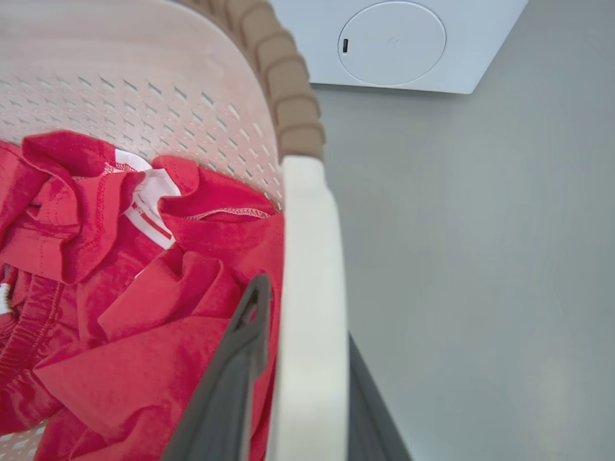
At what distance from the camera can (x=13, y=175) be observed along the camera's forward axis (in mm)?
158

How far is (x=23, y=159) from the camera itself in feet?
0.528

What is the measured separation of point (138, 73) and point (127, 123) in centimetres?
3.3

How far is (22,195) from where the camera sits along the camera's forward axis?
0.159 m

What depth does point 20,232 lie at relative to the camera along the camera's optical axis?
15.7 cm

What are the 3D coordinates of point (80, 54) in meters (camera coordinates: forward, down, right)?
(0.127, -0.072, -0.093)

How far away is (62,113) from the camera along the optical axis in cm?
15.3

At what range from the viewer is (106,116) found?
0.153 metres

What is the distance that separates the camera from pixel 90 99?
0.477 ft

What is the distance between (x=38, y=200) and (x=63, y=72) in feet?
0.233

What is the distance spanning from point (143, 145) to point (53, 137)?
51 mm

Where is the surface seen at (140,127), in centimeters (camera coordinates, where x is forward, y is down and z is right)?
(15.5, -5.1, -8.2)

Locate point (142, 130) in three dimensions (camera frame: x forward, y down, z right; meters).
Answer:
(0.156, -0.050, -0.082)

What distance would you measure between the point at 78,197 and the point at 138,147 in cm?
4.1

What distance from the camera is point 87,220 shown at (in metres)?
0.160

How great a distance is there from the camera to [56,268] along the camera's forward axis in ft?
0.501

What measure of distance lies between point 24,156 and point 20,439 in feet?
0.492
